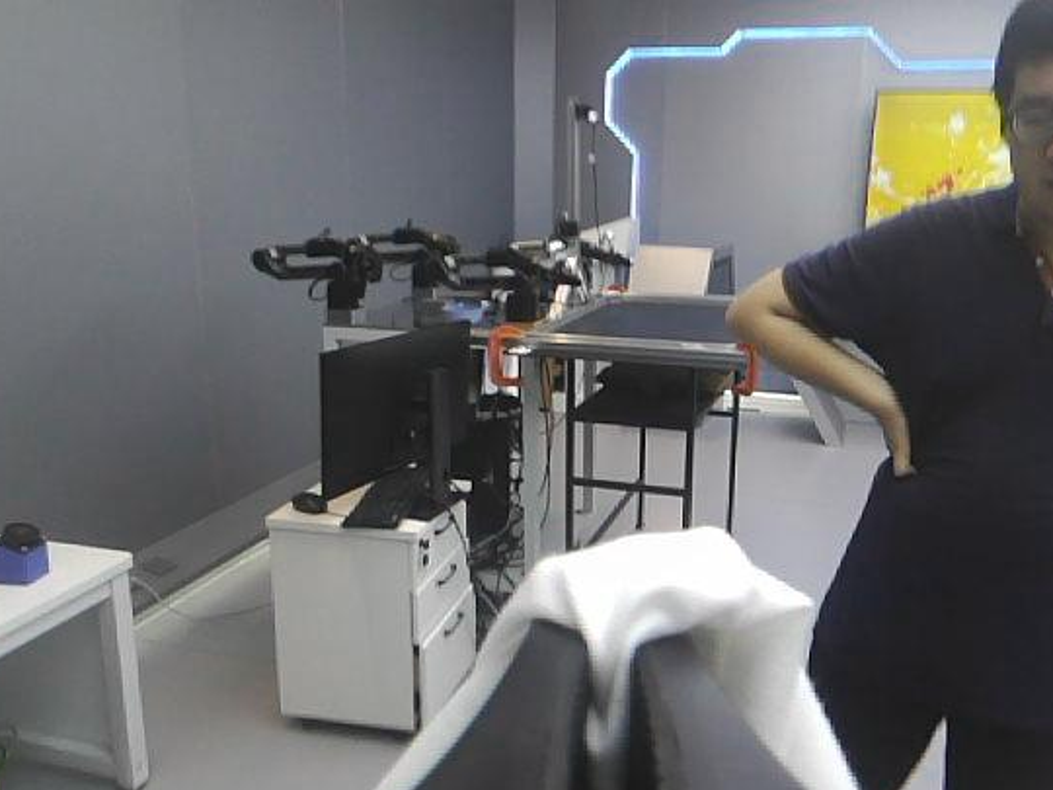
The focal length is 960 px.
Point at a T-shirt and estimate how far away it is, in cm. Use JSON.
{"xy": [981, 595], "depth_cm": 127.1}
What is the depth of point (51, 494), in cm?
292.8
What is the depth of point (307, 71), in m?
3.894
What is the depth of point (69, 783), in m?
2.470
